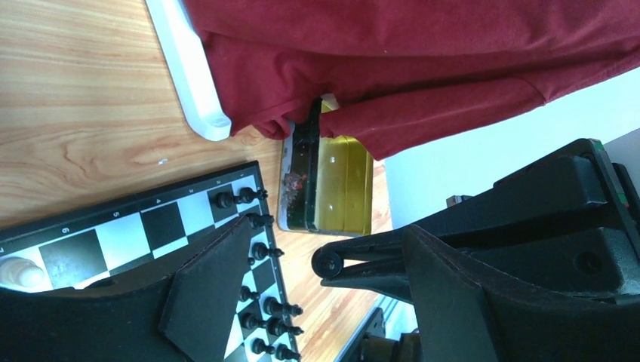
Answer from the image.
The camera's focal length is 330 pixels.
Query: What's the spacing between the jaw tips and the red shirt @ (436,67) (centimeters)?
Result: 22.2 cm
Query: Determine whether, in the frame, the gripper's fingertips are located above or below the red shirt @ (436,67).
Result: Below
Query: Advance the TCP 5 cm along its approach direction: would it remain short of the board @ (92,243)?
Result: No
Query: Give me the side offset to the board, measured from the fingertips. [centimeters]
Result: 15.8 cm to the left
